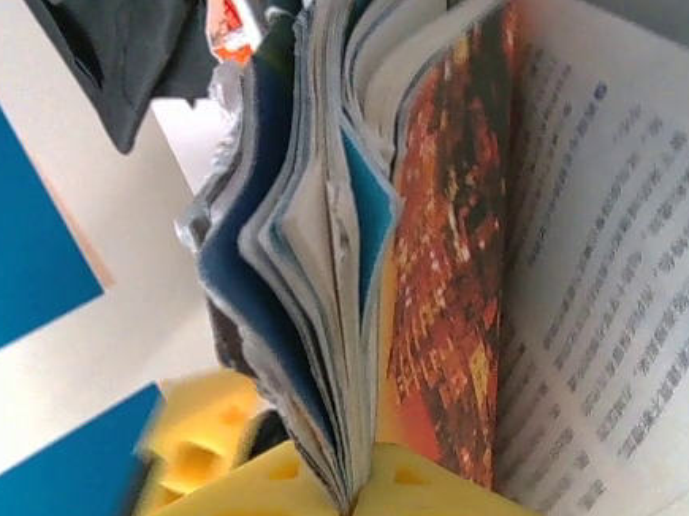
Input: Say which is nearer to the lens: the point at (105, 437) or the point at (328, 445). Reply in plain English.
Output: Looks like the point at (328, 445).
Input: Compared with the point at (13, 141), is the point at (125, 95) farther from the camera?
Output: no
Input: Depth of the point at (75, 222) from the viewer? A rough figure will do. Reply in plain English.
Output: About 69cm from the camera.
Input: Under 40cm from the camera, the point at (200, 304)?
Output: no
